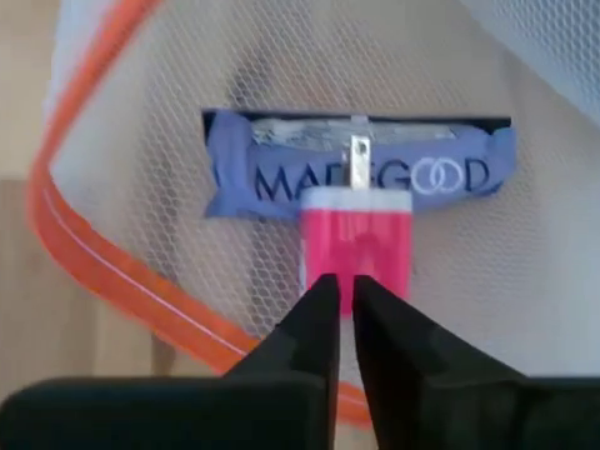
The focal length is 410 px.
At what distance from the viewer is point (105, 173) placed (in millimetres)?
143

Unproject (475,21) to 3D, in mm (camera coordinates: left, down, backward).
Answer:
(-86, -99, -194)

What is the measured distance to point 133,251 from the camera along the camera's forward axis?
0.140 metres

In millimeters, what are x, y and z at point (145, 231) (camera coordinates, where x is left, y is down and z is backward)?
(54, 2, -142)

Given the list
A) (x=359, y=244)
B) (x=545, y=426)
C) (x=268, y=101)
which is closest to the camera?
(x=545, y=426)

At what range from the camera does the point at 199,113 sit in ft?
0.508

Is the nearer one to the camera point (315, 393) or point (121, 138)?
point (315, 393)

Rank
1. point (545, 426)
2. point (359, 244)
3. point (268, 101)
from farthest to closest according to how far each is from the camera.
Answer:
point (268, 101), point (359, 244), point (545, 426)

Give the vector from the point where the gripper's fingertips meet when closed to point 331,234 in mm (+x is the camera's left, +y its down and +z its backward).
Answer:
(4, -16, -8)

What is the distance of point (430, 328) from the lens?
72 millimetres

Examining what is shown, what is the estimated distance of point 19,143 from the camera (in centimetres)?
13.9

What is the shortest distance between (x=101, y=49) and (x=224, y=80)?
0.046 metres

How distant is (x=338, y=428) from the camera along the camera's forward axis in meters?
0.141

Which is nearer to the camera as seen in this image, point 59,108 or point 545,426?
point 545,426

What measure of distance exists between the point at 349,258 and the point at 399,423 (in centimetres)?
5.4

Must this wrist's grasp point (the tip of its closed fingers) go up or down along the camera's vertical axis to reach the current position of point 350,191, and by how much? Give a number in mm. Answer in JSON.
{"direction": "up", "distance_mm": 29}

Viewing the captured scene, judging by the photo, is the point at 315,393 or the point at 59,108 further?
the point at 59,108

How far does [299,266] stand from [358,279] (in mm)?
52

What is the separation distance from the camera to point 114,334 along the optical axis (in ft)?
0.435

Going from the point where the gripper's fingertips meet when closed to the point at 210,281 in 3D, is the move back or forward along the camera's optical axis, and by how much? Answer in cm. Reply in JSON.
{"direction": "forward", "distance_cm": 3.4}

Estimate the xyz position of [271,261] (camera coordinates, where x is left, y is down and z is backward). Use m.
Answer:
(0.010, 0.014, -0.149)

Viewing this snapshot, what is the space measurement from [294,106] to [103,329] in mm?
107

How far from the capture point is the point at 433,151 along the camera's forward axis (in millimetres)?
150

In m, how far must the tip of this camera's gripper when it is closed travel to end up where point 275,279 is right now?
0.045

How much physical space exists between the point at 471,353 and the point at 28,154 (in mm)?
149

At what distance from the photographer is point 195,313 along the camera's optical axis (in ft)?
0.456
